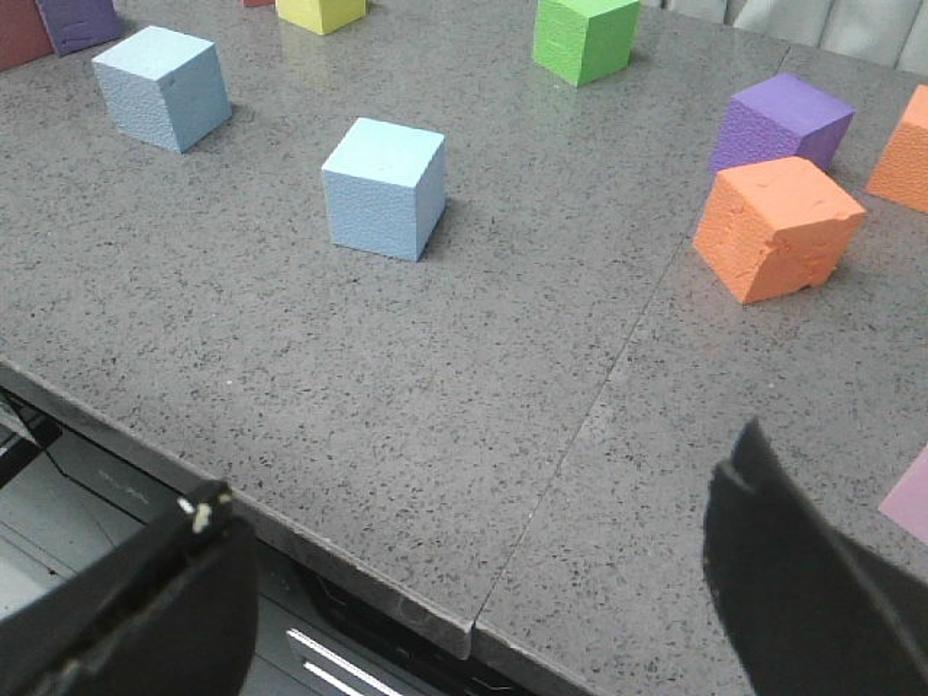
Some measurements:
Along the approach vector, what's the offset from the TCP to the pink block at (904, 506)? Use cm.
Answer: ~19.3cm
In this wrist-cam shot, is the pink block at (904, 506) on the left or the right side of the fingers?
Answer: right
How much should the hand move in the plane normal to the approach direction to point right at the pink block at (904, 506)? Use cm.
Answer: right 20.5cm, then down 12.6cm
